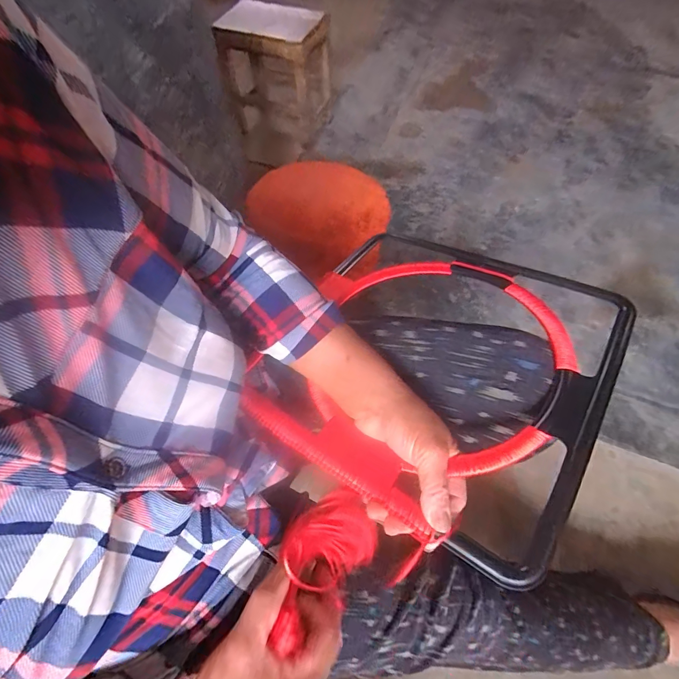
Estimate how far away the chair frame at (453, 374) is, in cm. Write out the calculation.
Endpoints: (319, 285), (590, 460)
Physical span: about 34.3 cm
Span in the image = sqrt((590 - 319)^2 + (460 - 285)^2) = 323 px
Focal length: about 360 px
Depth = focal length * physical span / span in the image = 360 * 34.3 / 323 = 38.2 cm
